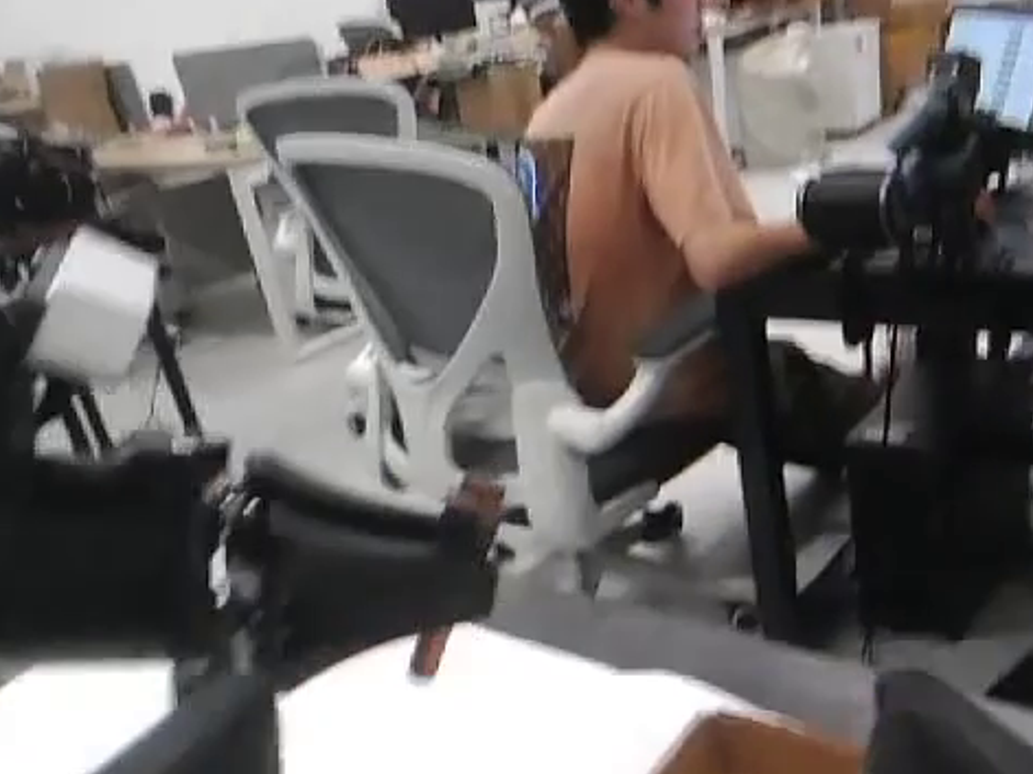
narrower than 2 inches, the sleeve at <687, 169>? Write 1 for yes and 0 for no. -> 0
